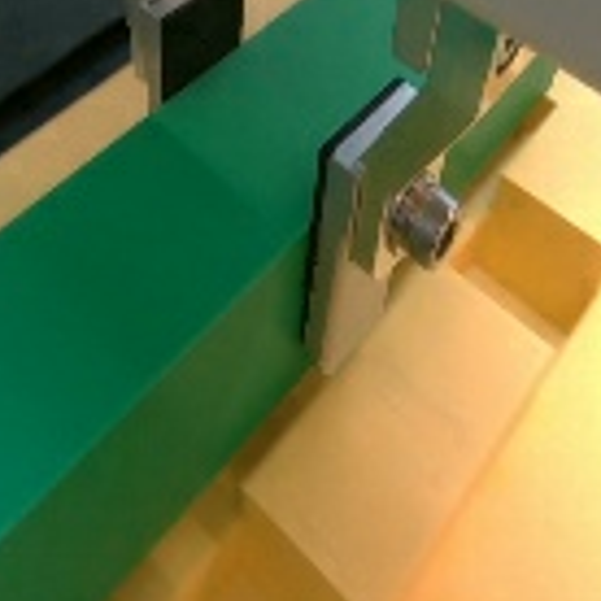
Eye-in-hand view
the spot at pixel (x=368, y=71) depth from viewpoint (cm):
14.9
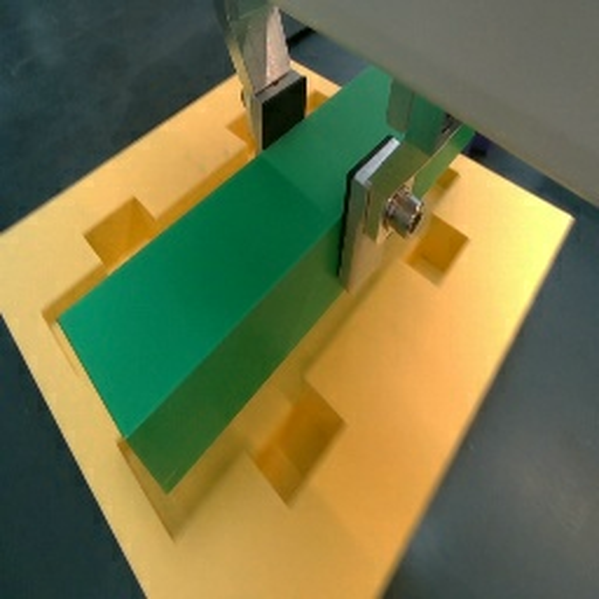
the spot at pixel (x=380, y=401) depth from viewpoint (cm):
14.8
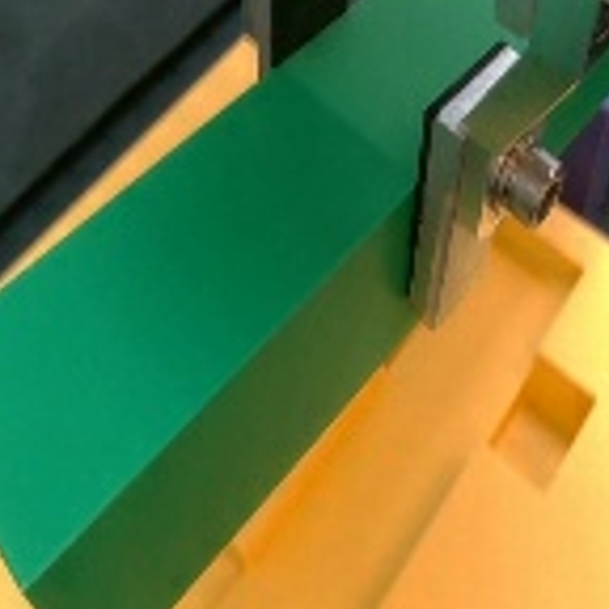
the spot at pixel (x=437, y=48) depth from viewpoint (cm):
14.0
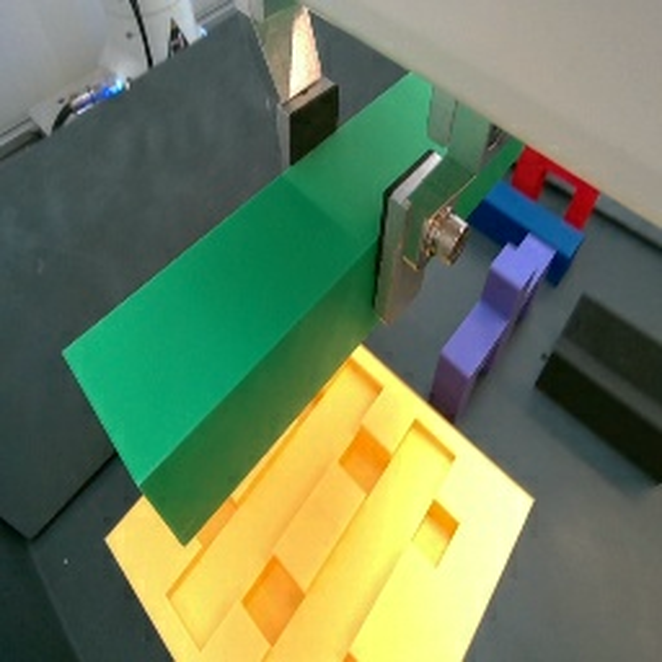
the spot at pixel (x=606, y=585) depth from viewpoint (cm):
32.5
